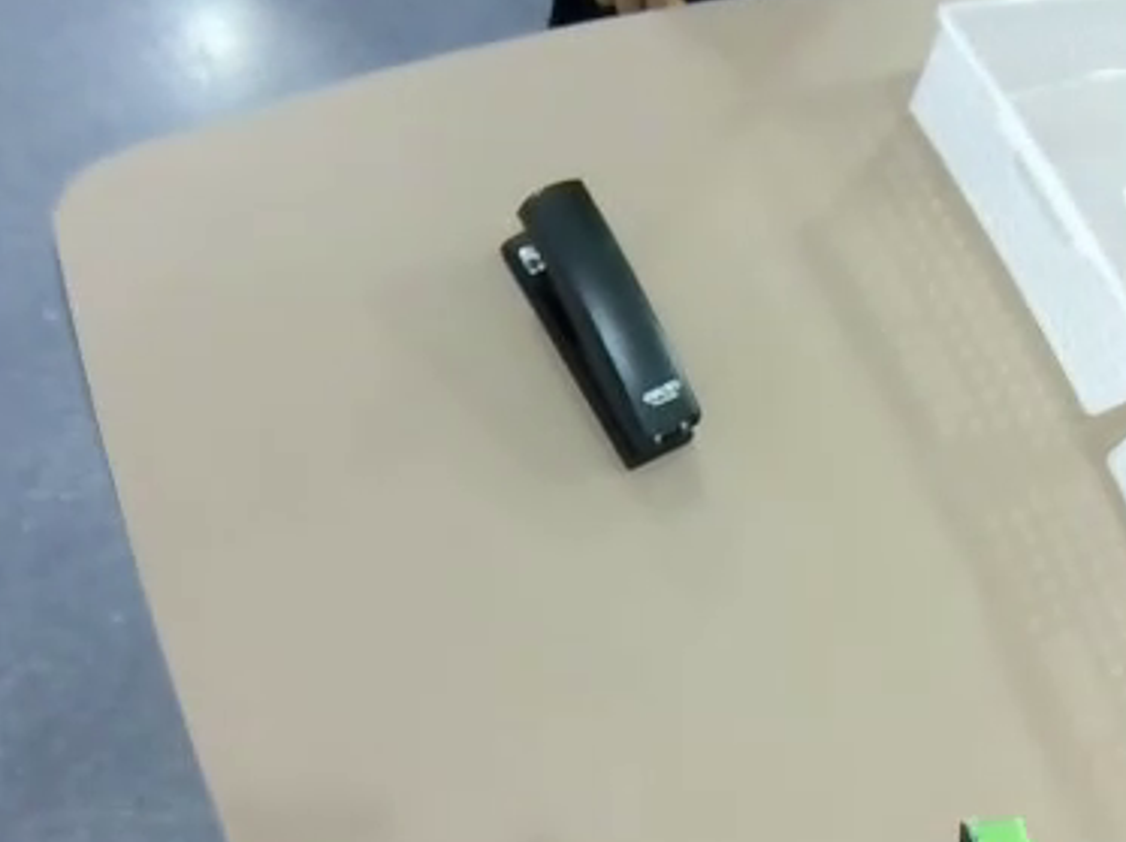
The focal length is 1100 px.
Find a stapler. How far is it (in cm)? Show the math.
Pixel: (608, 324)
Edge pixels: (530, 198), (675, 452)
Size in pixels = sqrt((675 - 530)^2 + (452 - 198)^2) = 292 px
True size ≈ 12.0 cm
Depth = focal length * true size / size in pixels = 1100 * 12.0 / 292 = 45.2 cm
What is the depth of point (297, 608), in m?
0.432
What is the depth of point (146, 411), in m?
0.446
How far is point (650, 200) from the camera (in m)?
0.498
